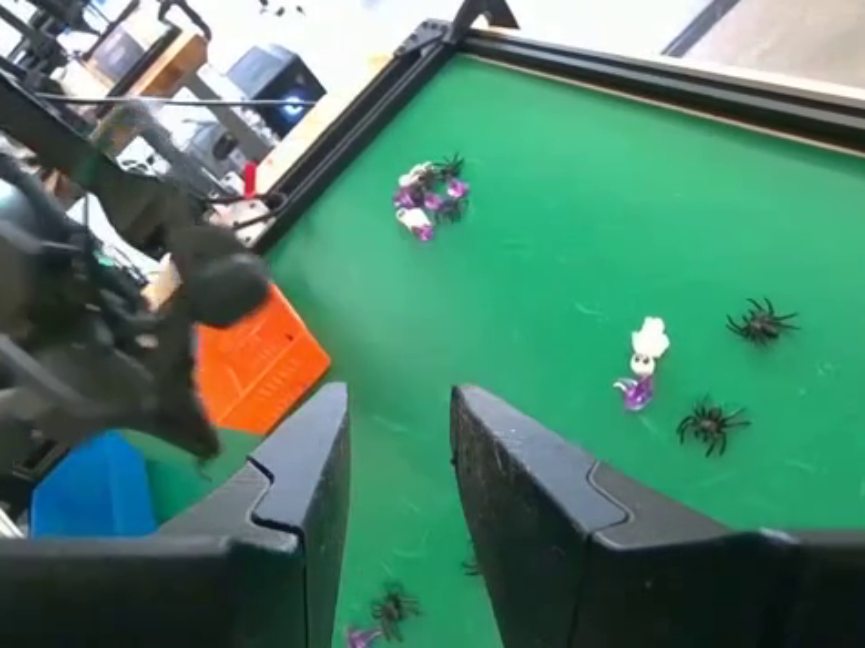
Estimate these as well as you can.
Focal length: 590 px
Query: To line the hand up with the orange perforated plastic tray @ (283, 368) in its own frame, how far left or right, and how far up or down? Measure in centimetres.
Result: 7.2 centimetres to the left, 15.4 centimetres down
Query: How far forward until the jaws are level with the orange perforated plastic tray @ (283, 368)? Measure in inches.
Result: 13.5 inches
